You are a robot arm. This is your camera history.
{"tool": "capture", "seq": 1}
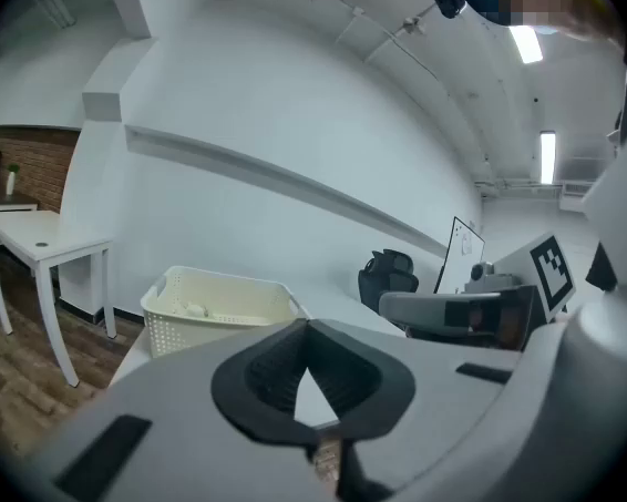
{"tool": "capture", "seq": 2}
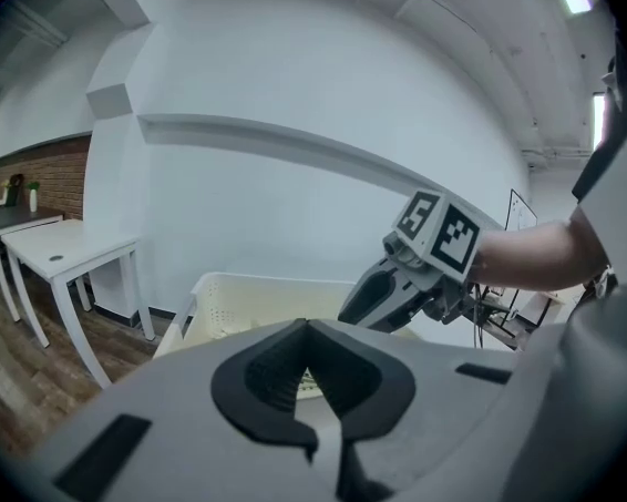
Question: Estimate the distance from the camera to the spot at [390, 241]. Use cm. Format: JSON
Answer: {"value_cm": 20.2}

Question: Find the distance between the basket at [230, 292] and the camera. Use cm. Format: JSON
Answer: {"value_cm": 33.2}

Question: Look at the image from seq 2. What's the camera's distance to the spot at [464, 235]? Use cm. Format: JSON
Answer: {"value_cm": 13.3}

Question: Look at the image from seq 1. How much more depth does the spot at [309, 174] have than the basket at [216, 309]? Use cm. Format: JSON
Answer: {"value_cm": 66.9}

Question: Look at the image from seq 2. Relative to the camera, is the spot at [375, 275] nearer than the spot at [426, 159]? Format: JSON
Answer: {"value": true}

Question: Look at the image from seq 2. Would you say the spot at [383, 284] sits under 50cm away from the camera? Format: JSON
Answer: {"value": true}

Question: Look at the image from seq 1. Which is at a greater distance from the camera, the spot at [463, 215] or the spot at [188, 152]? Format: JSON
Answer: {"value": "spot at [463, 215]"}

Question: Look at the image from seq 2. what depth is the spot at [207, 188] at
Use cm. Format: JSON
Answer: {"value_cm": 88.9}

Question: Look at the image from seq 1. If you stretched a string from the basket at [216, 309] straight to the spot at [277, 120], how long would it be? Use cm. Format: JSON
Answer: {"value_cm": 122.2}

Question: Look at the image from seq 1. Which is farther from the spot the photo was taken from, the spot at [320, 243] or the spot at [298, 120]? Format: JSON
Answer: {"value": "spot at [320, 243]"}

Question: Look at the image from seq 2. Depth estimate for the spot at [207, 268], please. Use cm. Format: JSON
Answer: {"value_cm": 102.6}

